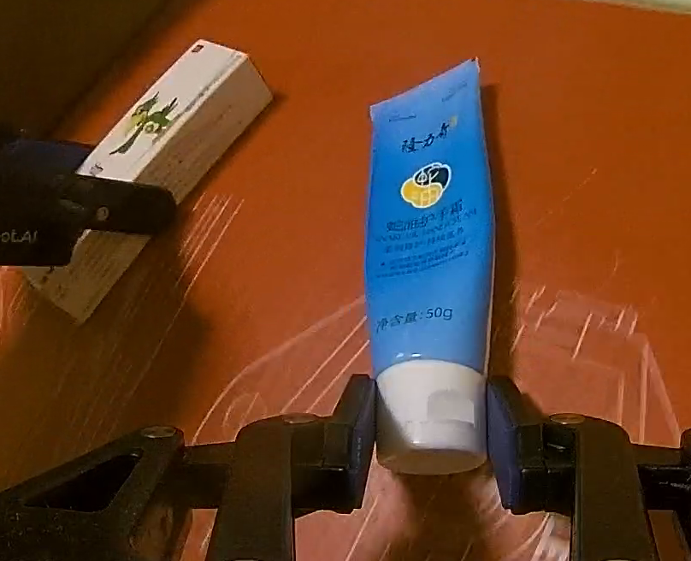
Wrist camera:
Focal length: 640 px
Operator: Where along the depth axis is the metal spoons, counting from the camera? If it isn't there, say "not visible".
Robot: not visible
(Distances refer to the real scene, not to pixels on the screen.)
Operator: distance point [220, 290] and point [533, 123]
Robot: 12.9 cm
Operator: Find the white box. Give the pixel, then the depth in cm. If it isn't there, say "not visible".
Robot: [175, 152], 25.1 cm
